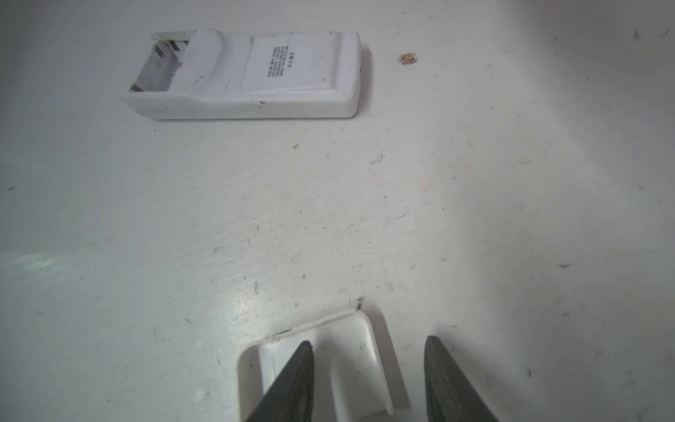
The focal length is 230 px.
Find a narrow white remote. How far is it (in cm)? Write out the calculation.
Pixel: (209, 74)
Endpoints: (139, 74), (359, 74)
Span in pixels = 359 - 139 = 220 px
True span ≈ 13.2 cm
Depth = focal length · true span / span in pixels = 230 · 13.2 / 220 = 13.8 cm
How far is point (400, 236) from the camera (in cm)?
11.5
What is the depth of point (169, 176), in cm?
13.5
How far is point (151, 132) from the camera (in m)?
0.147
